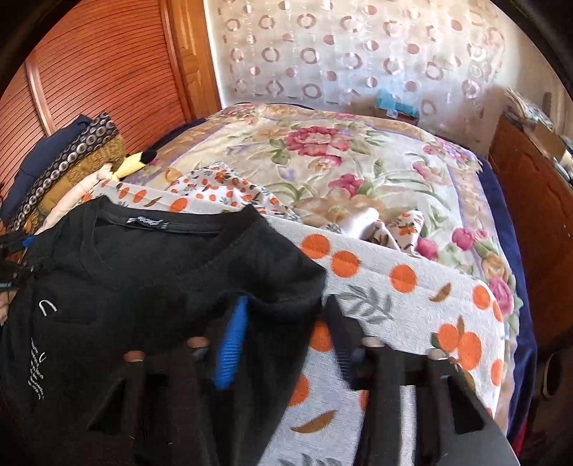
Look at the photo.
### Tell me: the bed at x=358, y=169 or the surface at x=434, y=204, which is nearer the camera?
Going with the surface at x=434, y=204.

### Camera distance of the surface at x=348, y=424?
I'd estimate 8.5 cm.

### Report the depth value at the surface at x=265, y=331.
Looks like 11.6 cm.

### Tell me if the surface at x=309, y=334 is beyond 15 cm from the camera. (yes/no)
No.

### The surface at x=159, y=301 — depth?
Estimated at 12.9 cm.

